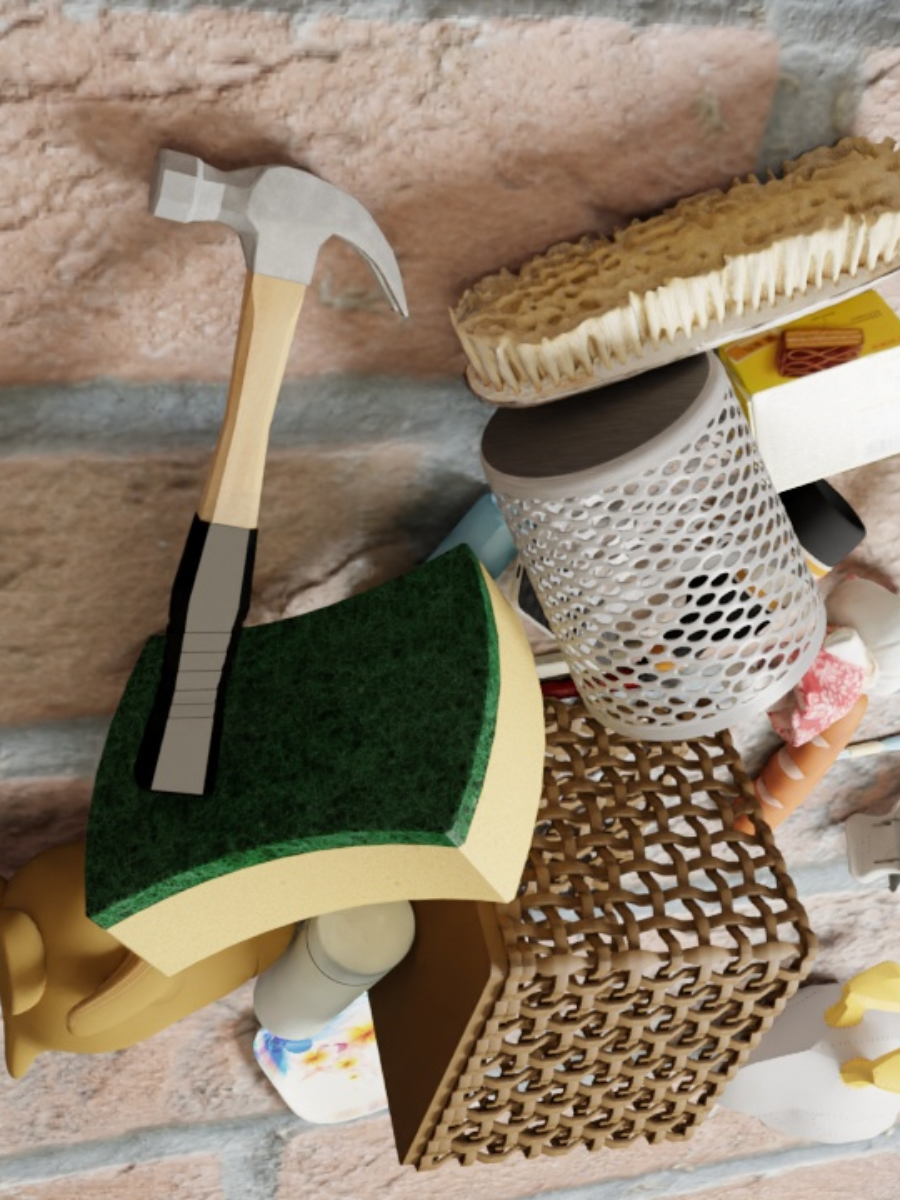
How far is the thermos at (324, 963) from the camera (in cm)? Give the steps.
Opposite edges: (261, 1026), (407, 902)
Actual span across the line of sight ≈ 13.6 cm
Apparent span = sqrt((407 - 261)^2 + (1026 - 902)^2) = 192 px
Focal length ≈ 1530 px
Depth = focal length * actual span / apparent span = 1530 * 13.6 / 192 = 108.4 cm
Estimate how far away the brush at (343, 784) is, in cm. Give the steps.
Opposite edges: (88, 819), (544, 721)
Actual span across the line of sight ≈ 26.5 cm
Apparent span = sqrt((544 - 88)^2 + (819 - 721)^2) = 466 px
Depth = focal length * actual span / apparent span = 1530 * 26.5 / 466 = 87.0 cm
